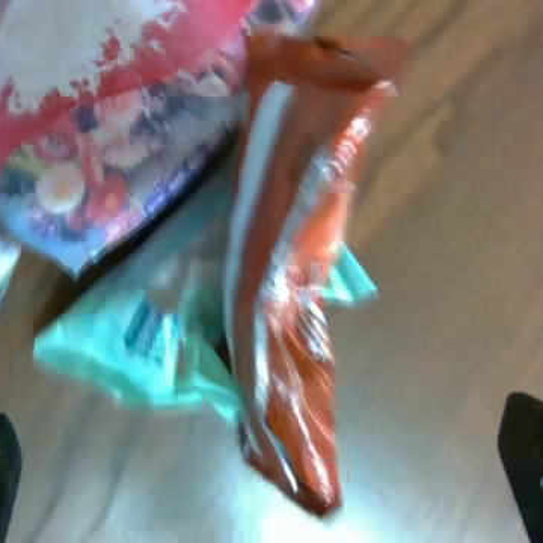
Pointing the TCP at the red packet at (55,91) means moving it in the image up.
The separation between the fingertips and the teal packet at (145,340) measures 7.8 cm.
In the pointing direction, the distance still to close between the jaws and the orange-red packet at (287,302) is 6.3 cm.
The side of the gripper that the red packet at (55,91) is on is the left.
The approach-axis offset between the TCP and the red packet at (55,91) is 7.1 cm.
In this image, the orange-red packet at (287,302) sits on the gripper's right.
